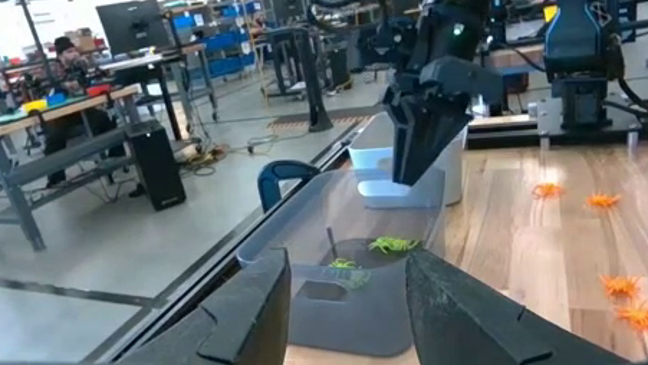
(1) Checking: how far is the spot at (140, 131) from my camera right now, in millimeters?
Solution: 3345 millimeters or so.
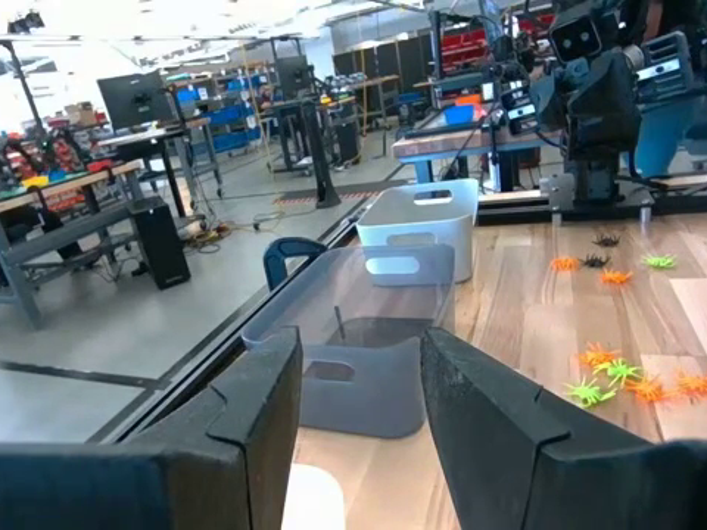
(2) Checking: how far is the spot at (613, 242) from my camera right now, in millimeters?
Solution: 607 millimeters or so.
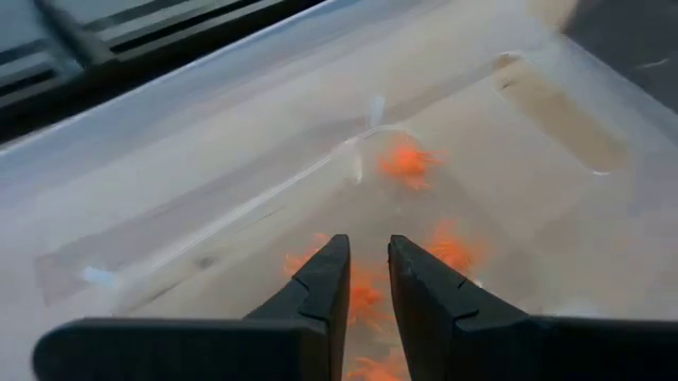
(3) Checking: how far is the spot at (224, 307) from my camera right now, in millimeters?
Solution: 147 millimeters or so.
